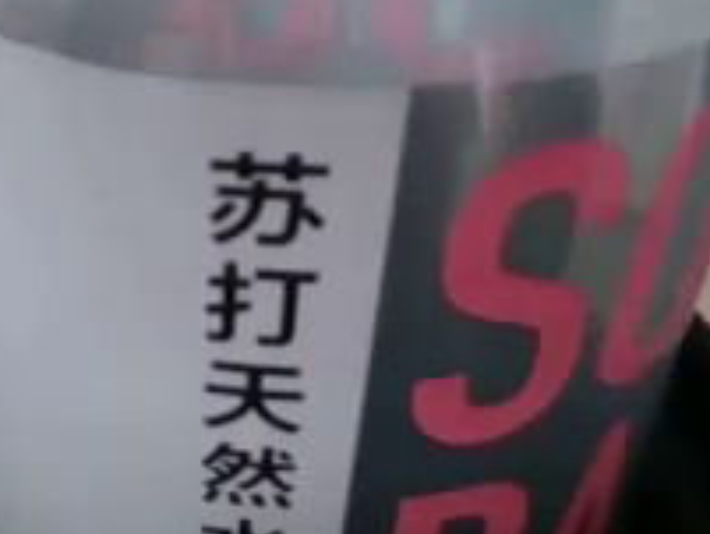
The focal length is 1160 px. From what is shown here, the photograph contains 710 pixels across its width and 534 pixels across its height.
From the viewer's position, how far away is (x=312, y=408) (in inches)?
2.79

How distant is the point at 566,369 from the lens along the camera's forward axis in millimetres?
76

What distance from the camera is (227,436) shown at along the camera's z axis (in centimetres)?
7.2

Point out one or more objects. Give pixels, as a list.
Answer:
- bottle [340,210]

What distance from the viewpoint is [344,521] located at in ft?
0.26

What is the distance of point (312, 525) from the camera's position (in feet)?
0.26
